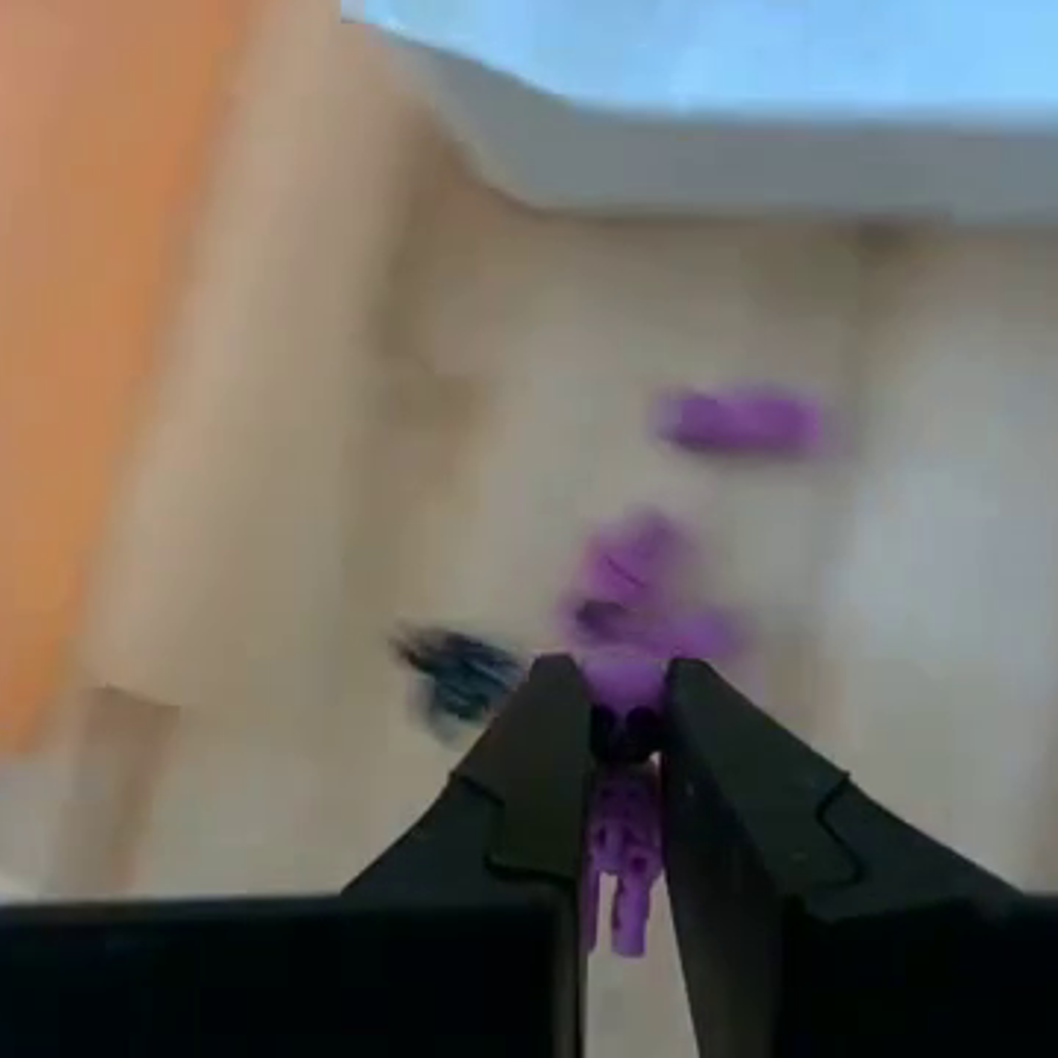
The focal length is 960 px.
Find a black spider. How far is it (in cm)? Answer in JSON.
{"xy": [448, 674], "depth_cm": 22.3}
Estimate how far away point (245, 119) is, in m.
0.246
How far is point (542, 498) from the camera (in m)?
0.224
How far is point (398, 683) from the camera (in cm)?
22.6
